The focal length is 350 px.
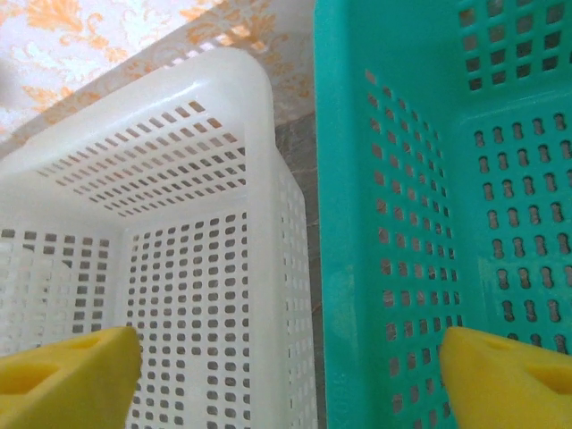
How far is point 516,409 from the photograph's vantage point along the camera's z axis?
0.205 feet

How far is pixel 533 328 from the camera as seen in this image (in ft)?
0.528

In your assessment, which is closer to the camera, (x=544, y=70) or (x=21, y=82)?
(x=544, y=70)

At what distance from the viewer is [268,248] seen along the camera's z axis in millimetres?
122

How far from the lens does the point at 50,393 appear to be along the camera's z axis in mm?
60

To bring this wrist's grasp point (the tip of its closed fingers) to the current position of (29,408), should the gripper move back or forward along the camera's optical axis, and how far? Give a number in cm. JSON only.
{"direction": "back", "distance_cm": 3.7}

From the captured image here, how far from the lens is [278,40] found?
0.191 metres

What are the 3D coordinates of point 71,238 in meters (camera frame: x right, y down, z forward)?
(-0.188, 0.023, 0.300)

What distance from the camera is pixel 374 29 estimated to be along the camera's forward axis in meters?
0.136

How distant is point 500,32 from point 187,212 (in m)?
0.234

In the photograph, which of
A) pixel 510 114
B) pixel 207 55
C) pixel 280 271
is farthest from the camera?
pixel 510 114

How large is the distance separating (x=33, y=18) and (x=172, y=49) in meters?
0.065

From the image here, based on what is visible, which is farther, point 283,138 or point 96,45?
point 283,138

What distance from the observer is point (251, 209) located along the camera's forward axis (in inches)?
5.08

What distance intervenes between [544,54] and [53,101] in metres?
0.288

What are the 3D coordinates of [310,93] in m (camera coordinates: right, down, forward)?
(0.014, -0.079, 0.233)

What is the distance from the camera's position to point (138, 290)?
0.301 metres

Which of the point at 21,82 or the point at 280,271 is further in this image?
the point at 21,82

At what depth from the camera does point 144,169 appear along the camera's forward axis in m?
0.242

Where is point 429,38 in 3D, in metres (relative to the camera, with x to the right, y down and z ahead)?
(0.063, -0.078, 0.157)

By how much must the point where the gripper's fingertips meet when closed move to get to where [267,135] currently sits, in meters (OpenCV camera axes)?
(-0.009, -0.065, 0.042)

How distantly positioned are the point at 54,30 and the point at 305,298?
19.7 centimetres

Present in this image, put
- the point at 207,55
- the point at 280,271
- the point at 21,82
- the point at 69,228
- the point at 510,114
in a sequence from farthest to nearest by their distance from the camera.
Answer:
the point at 69,228
the point at 21,82
the point at 510,114
the point at 207,55
the point at 280,271

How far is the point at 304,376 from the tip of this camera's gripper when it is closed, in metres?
0.111

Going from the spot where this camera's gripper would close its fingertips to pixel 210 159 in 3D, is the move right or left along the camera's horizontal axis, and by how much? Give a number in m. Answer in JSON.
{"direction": "left", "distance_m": 0.051}

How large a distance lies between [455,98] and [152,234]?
9.98 inches

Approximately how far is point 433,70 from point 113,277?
30.2cm
